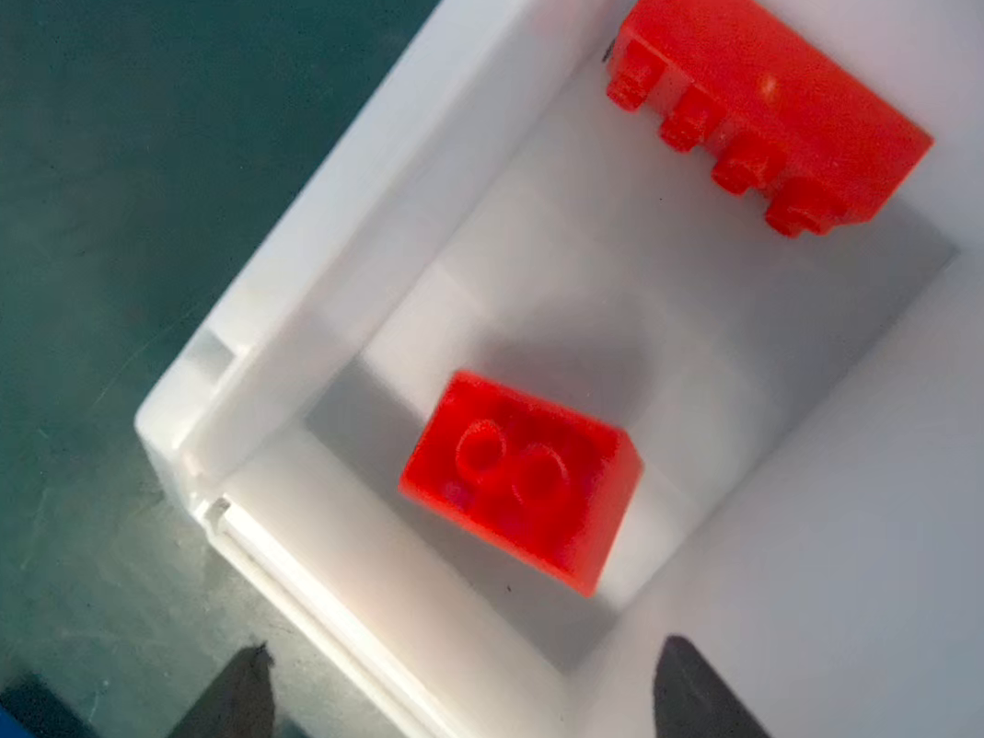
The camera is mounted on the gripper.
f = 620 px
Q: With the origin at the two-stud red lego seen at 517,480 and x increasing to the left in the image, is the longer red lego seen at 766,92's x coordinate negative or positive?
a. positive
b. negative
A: b
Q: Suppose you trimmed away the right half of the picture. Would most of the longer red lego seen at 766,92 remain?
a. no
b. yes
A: a
